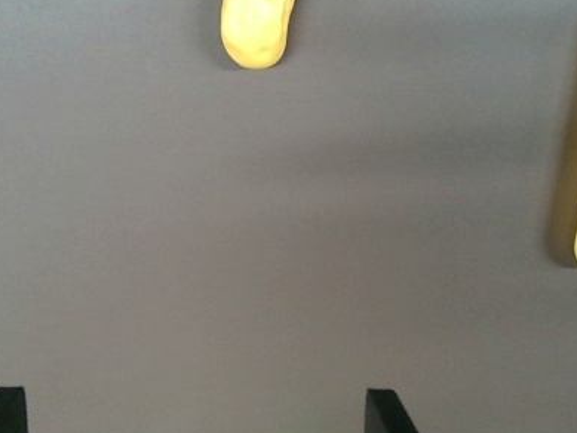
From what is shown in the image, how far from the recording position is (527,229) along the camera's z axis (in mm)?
585

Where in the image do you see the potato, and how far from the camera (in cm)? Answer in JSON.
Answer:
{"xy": [258, 11], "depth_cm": 43.9}

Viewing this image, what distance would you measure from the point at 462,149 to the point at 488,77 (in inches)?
2.64

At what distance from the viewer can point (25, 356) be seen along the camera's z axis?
1.949 feet

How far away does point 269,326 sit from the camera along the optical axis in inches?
23.73

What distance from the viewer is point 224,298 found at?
587 millimetres

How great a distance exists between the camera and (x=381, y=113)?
53.3 cm

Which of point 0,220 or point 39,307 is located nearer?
point 0,220

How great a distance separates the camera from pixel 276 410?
64.0cm

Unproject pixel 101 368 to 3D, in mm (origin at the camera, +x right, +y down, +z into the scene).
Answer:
(-202, 165, 606)

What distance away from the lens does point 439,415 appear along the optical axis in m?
0.66

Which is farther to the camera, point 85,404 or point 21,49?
point 85,404

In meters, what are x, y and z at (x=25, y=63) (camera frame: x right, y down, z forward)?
(-0.234, -0.137, 0.489)

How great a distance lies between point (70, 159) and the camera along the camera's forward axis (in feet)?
1.72

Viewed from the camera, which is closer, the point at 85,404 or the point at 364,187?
the point at 364,187

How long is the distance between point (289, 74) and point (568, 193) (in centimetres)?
29.2

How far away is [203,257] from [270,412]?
203 mm

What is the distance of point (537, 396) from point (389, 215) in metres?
0.28
